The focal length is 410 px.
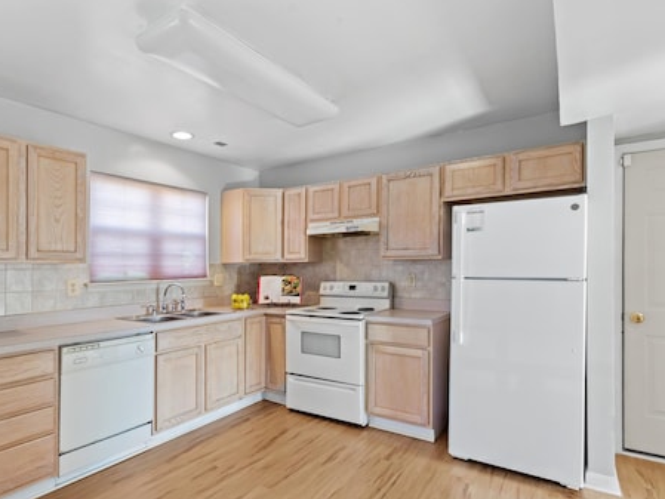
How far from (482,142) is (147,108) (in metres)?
2.70

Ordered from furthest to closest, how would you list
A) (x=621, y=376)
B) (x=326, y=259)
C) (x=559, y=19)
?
1. (x=326, y=259)
2. (x=621, y=376)
3. (x=559, y=19)

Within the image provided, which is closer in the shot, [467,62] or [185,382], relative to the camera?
[467,62]

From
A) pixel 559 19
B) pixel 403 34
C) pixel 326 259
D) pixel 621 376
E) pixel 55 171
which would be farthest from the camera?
pixel 326 259

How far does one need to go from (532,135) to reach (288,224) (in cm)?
229

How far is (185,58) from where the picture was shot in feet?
6.43

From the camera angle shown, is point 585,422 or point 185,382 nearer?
point 585,422

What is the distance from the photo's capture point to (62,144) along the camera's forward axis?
294 centimetres

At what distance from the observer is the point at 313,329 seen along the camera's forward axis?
11.8ft

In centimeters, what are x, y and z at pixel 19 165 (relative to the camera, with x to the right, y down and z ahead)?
(-191, -51, 235)

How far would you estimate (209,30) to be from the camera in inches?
73.1

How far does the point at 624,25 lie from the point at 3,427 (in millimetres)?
3357

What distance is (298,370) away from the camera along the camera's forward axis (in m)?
3.63

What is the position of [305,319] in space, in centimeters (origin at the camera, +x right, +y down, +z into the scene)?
(-26, 64, 364)

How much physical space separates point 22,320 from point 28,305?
107 mm

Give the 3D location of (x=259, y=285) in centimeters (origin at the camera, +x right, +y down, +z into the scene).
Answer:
(-82, 40, 444)

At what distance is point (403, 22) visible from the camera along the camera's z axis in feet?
6.60

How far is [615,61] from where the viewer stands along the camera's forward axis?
1.96 metres

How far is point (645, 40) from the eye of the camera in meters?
1.78

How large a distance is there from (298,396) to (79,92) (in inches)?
115

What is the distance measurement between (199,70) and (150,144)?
1.84m

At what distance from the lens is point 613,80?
7.11 feet

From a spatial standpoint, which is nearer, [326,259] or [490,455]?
[490,455]
